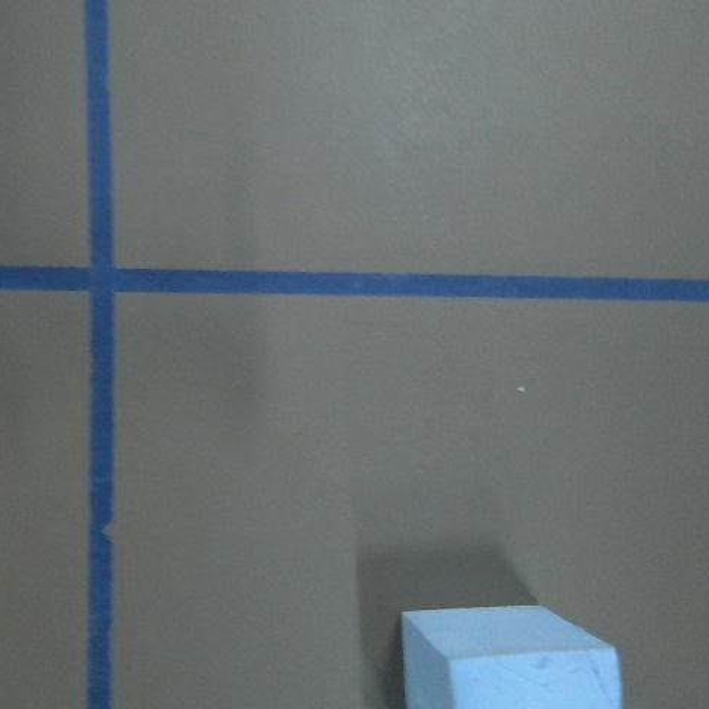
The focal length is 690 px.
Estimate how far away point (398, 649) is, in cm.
29.2
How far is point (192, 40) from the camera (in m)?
0.298
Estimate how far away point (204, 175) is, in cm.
29.6
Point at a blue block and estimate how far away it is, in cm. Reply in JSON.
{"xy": [510, 656], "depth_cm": 23.6}
